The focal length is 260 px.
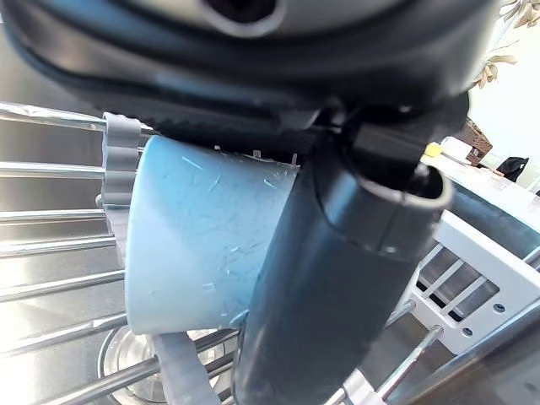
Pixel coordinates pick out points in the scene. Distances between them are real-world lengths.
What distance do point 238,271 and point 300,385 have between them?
3.7cm

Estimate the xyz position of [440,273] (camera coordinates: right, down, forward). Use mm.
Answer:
(144, 56, 231)

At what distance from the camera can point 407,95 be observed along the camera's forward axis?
51 mm

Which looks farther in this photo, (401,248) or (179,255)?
(179,255)

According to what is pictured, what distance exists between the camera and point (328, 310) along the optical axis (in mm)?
63

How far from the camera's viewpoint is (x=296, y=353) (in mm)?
70

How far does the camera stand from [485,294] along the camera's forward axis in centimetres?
20.8

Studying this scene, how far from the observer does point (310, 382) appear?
0.07 meters

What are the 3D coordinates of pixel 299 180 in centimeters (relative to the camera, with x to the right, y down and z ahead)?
(0.5, -0.8, 6.5)

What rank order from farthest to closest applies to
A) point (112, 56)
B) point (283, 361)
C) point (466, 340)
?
point (466, 340)
point (283, 361)
point (112, 56)

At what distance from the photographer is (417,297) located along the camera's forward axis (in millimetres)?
245

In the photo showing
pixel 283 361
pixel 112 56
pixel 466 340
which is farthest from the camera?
pixel 466 340

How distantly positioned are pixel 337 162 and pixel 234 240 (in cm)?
4.2

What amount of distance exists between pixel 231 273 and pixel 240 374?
3.3cm

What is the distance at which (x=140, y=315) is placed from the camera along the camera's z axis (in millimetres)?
79

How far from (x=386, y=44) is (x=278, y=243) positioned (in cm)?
4.9

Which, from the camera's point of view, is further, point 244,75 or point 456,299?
point 456,299

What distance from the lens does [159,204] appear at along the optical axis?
0.245 ft

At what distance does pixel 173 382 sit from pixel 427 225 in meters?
0.09

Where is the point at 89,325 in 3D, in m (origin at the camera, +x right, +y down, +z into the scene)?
(-0.071, 0.042, 0.095)

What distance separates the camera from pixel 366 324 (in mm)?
64

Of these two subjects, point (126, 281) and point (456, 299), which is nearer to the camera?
point (126, 281)
